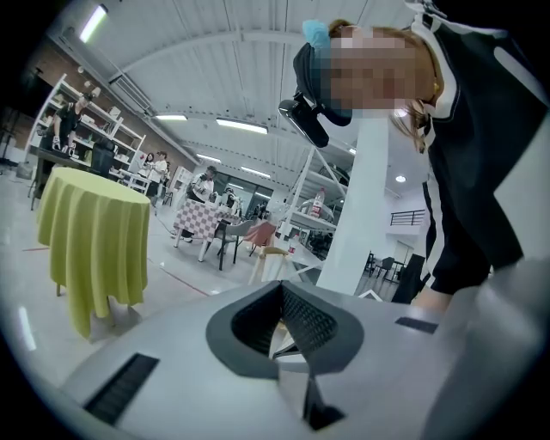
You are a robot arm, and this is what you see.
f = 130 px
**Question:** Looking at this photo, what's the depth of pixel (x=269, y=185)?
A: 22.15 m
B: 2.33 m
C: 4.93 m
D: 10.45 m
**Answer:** C

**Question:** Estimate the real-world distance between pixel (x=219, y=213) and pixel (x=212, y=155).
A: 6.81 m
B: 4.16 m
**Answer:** B

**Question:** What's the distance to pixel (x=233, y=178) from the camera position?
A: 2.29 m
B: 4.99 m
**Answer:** B

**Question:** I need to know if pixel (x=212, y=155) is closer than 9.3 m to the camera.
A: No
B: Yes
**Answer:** B

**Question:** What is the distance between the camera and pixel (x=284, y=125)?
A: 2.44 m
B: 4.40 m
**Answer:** A

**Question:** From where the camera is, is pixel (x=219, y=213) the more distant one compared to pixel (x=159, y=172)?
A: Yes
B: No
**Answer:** B

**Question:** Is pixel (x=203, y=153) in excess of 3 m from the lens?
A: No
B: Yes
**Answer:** B

